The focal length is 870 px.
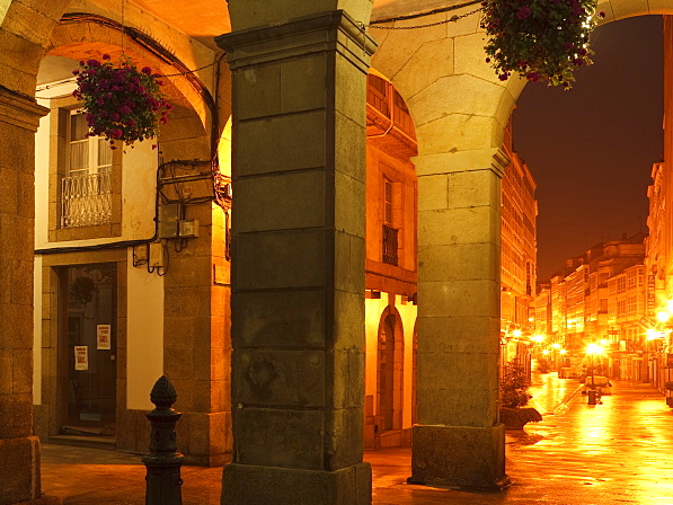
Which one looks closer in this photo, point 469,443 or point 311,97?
point 311,97

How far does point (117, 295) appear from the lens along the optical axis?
13.3m

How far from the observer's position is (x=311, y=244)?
237 inches

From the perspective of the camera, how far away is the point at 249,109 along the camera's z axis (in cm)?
632

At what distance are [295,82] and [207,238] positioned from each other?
611 cm

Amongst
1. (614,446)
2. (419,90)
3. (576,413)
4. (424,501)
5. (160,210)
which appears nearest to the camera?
(424,501)

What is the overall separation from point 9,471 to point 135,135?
10.9ft

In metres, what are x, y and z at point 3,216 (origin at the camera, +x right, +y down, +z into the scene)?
(-3.10, -0.33, 7.92)

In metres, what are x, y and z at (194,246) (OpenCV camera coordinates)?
(-1.99, -0.09, 12.06)

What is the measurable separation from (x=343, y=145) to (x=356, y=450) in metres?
2.16

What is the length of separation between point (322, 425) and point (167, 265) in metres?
6.93

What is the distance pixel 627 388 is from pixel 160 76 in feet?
183

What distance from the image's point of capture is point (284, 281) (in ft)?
20.0

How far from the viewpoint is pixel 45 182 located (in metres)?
14.2

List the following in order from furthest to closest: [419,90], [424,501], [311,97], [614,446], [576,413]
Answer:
1. [576,413]
2. [614,446]
3. [419,90]
4. [424,501]
5. [311,97]

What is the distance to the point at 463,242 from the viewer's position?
1013 cm

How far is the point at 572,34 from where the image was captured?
264 inches

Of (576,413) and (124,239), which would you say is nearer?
(124,239)

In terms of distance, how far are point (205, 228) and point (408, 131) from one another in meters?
7.27

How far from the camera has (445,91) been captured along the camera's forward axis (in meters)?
10.4

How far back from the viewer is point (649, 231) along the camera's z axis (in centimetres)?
6929

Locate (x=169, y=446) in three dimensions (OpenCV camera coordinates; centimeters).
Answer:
(-94, 109, 482)

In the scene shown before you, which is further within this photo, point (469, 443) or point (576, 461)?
point (576, 461)
